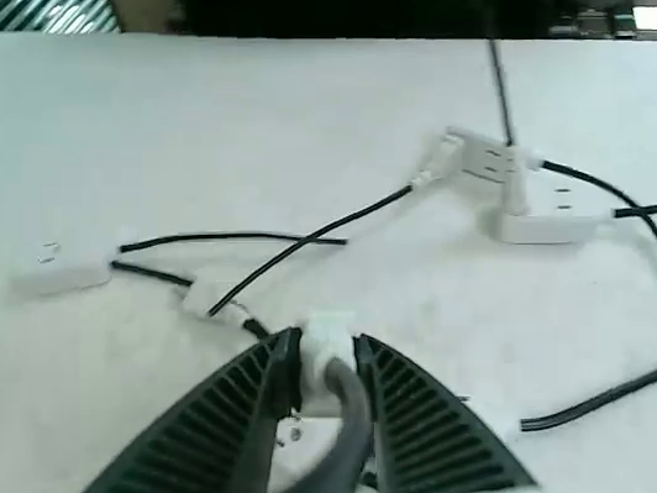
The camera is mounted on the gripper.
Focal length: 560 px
[request] If you measured straight from the white two-prong plug at (330, 334) to the point at (262, 440) with a ruler, what would you get?
a. 2.1 centimeters b. 3.2 centimeters
[reply] b
[request] If you measured straight from the point at (72, 435) to the point at (452, 218) with a ruler, what would you get?
a. 22.2 centimeters b. 35.3 centimeters
[reply] a
[request] If you measured straight from the point at (313, 274) to the point at (256, 321) with a ruler, what would you get?
a. 15.3 centimeters b. 8.0 centimeters c. 29.3 centimeters d. 4.2 centimeters
[reply] d
[request] If you measured straight from the point at (16, 456) to the point at (625, 316) with a ruler, what would you get?
a. 14.4 centimeters b. 3.5 centimeters c. 29.4 centimeters d. 7.1 centimeters
[reply] c
[request] I want to know how far the white two-prong plug at (330, 334) is from the camera.
a. 7.0 centimeters b. 12.8 centimeters c. 23.6 centimeters
[reply] b
[request] Depth to the point at (625, 316), please.
a. 48.0 centimeters b. 26.5 centimeters c. 14.7 centimeters
[reply] b
[request] please estimate depth for the point at (262, 440)
a. 2.4 centimeters b. 5.0 centimeters c. 10.3 centimeters d. 1.2 centimeters
[reply] c
[request] How far is the point at (452, 218) from where the picture was taken?
a. 31.4 centimeters b. 18.7 centimeters c. 11.1 centimeters
[reply] a
